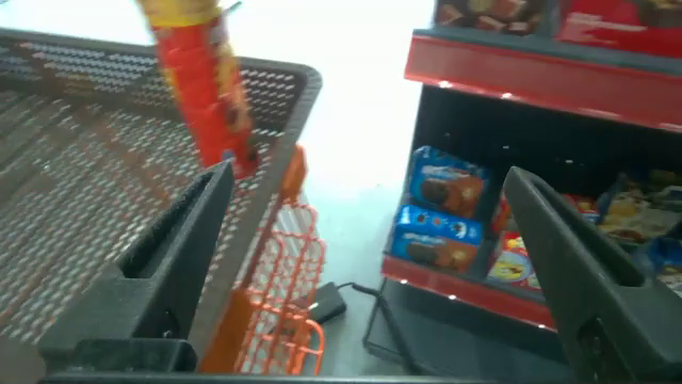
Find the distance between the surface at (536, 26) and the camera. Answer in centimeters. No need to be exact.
~30 centimeters
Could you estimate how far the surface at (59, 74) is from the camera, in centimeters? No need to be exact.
~43 centimeters
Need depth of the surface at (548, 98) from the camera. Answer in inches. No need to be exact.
~12 inches
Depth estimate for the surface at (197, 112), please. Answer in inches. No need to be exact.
~12 inches
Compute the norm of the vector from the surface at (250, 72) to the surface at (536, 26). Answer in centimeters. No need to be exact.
~28 centimeters
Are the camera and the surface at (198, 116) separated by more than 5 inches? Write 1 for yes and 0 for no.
1
